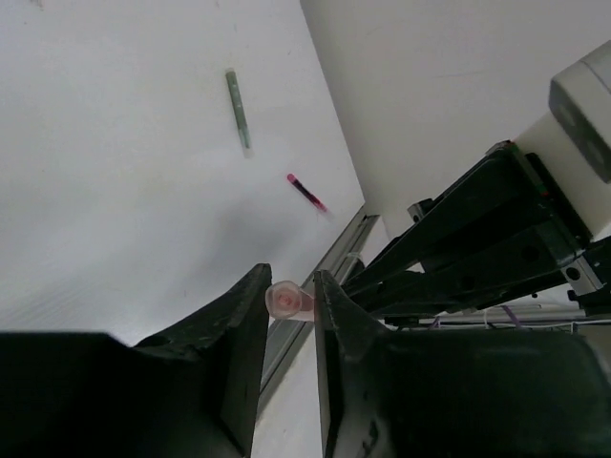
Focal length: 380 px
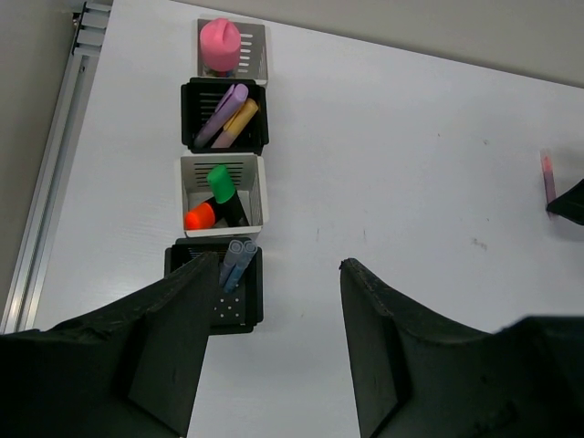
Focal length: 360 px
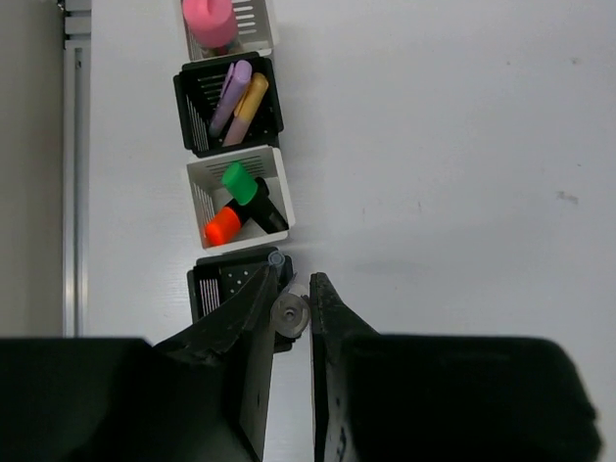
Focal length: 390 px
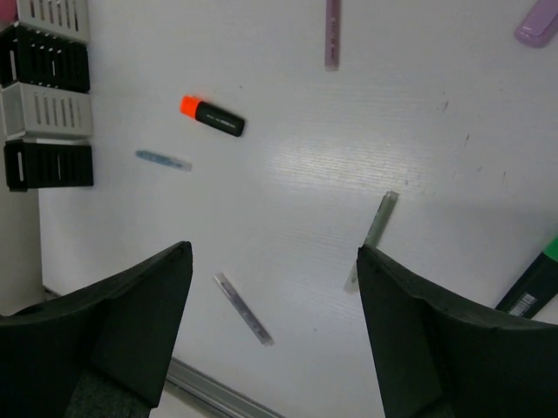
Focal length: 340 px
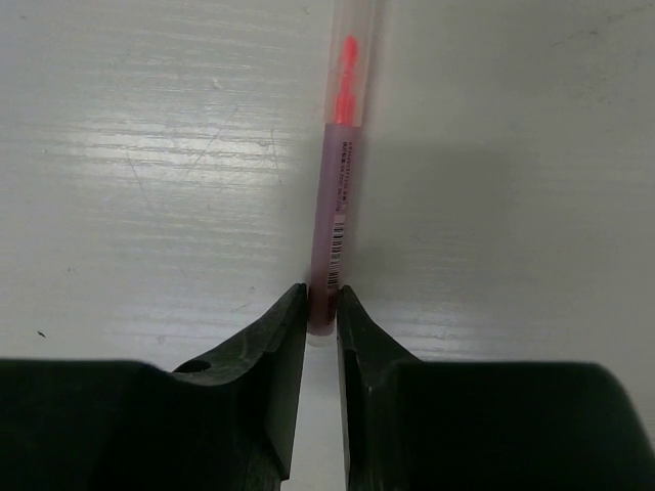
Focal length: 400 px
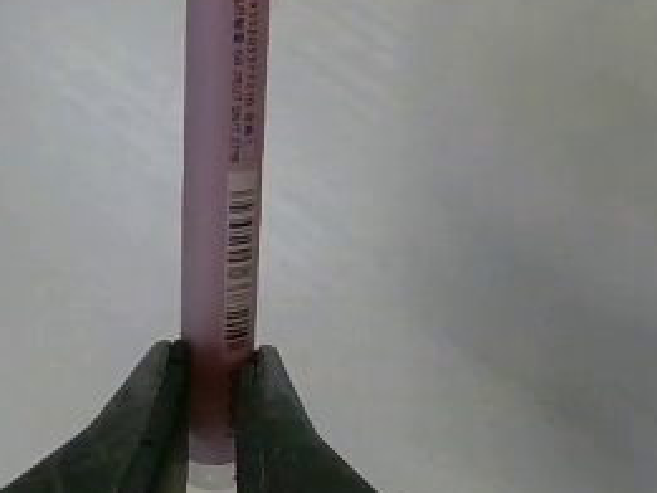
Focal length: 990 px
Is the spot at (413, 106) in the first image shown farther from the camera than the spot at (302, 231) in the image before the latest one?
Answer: yes
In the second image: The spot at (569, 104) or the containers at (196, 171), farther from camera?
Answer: the spot at (569, 104)
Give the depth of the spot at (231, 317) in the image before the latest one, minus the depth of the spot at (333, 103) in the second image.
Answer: -36.4 cm
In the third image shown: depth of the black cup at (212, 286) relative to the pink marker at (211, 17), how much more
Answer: 5.7 cm
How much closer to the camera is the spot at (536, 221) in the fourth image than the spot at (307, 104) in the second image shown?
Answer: 22.4 cm
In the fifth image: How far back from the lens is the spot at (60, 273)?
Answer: 15.1 cm
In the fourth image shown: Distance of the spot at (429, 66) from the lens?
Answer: 31.7 cm
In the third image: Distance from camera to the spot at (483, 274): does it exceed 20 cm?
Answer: yes
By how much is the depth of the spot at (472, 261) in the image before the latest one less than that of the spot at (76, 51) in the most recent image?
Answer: 9.6 cm
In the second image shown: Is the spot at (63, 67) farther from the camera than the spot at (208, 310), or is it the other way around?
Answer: the spot at (63, 67)
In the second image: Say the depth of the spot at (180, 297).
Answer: 10.2 cm
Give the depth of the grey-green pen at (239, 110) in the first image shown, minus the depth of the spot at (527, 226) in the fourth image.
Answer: 19.8 cm
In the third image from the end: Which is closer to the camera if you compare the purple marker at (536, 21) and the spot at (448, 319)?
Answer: the spot at (448, 319)
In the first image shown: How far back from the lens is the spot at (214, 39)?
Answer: 47.6 cm
